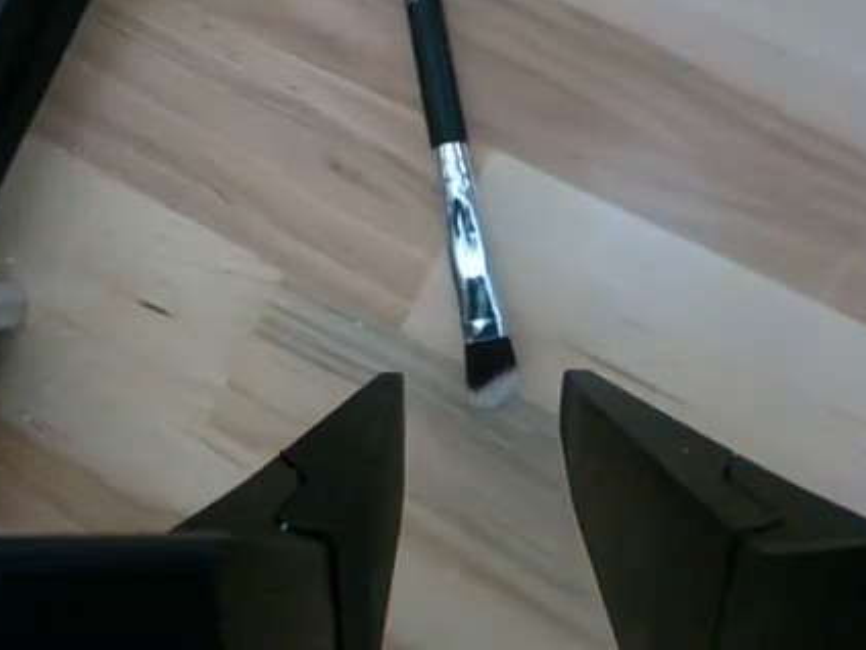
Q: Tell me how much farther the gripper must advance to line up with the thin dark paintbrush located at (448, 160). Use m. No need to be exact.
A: 0.04m
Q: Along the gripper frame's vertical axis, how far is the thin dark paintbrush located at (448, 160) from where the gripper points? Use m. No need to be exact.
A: 0.03m up
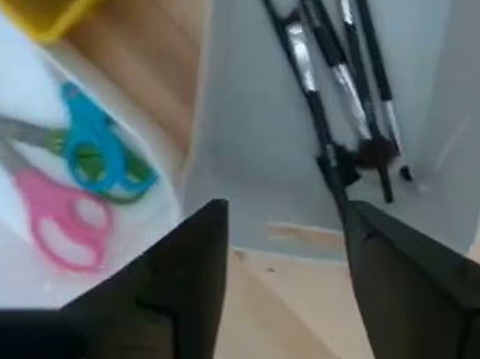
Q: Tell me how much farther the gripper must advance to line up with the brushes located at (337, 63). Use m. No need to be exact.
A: 0.16m
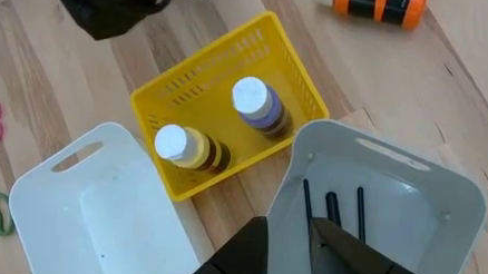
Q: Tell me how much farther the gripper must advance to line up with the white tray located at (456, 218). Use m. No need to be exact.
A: 0.15m
